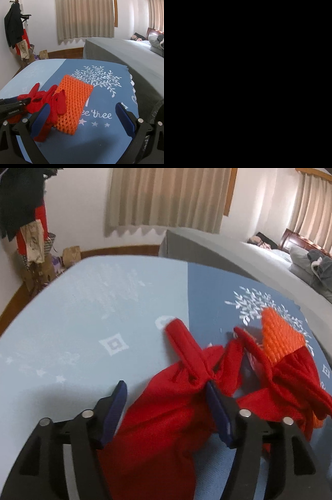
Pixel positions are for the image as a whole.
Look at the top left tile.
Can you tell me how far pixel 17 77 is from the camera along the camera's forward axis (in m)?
0.343

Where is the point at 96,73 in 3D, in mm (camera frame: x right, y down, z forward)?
(58, -35, 318)

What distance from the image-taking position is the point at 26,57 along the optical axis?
1.143 m

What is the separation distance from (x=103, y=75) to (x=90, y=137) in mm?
230

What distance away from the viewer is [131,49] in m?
0.820

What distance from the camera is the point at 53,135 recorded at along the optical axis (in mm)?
139

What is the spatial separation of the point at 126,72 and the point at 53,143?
14.25 inches

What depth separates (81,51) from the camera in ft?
6.861

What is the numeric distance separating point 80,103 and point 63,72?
0.627 feet

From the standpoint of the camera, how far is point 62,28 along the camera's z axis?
1.590m

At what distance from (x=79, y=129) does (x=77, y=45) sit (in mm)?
2125

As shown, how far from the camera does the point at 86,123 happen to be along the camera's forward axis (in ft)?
0.530

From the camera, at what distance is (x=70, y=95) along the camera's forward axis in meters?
0.190

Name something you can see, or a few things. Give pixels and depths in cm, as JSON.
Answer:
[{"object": "grey-covered bed", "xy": [142, 61], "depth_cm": 52.8}]

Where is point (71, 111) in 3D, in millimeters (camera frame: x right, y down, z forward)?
(-22, 62, 162)

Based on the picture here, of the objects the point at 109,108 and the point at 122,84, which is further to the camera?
the point at 122,84

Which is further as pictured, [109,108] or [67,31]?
[67,31]

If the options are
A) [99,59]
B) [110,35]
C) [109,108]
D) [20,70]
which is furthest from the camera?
[110,35]
